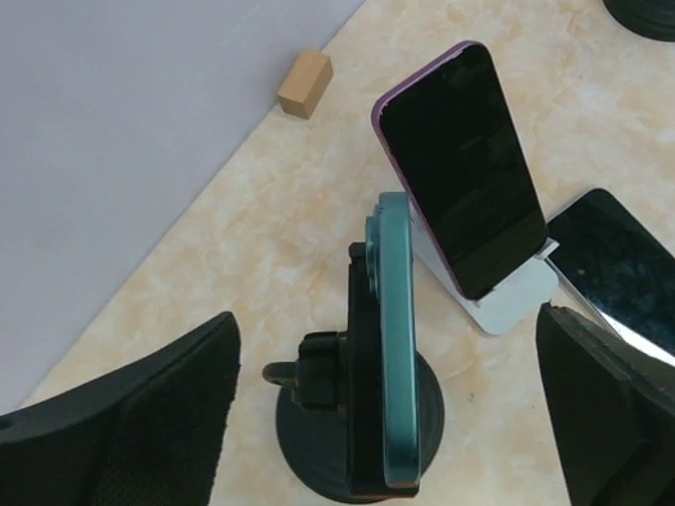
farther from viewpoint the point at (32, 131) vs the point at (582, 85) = point at (582, 85)
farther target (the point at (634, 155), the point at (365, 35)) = point at (365, 35)
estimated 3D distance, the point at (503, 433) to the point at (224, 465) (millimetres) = 188
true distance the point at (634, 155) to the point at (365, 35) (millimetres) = 251
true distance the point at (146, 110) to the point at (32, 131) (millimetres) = 74
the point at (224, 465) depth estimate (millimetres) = 384
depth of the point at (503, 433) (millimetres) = 359
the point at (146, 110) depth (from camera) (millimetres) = 376
